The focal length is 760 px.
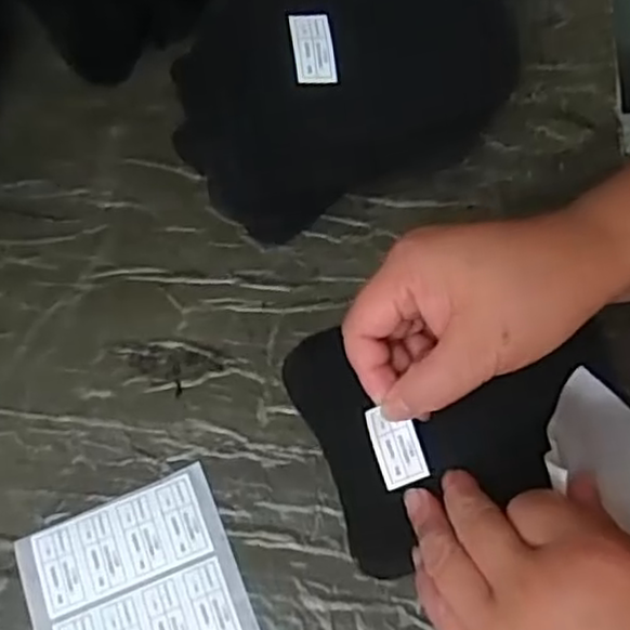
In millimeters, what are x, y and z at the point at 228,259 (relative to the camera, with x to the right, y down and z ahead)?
(-49, -32, 428)

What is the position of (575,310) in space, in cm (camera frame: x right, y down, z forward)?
(10.5, -0.2, 31.0)

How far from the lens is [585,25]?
486 millimetres

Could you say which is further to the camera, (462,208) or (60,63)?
(60,63)

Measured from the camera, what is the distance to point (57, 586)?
0.352m

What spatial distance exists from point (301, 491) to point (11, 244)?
0.223 m

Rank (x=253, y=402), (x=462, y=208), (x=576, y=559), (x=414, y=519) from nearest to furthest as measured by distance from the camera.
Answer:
(x=576, y=559)
(x=414, y=519)
(x=253, y=402)
(x=462, y=208)

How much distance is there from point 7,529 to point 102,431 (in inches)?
2.52

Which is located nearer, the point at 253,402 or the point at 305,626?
the point at 305,626

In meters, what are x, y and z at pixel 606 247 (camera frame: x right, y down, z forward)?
(0.118, -0.027, 0.310)

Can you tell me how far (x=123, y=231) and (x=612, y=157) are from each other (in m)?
0.286

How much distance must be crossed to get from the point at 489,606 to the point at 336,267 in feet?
0.674

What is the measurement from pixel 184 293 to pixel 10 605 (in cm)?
17.7

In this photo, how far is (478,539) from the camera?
0.947 ft

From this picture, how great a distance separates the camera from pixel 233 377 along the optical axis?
0.396 metres

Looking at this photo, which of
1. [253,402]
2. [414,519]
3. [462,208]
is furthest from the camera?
[462,208]

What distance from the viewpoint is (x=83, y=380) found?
0.399 metres

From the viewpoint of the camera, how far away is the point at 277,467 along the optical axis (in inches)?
14.76

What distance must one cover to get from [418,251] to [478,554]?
0.122 metres

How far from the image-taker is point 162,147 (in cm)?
46.5

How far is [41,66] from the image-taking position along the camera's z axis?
49.8 centimetres

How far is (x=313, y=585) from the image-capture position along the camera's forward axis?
1.145ft

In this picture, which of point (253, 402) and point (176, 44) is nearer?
point (253, 402)
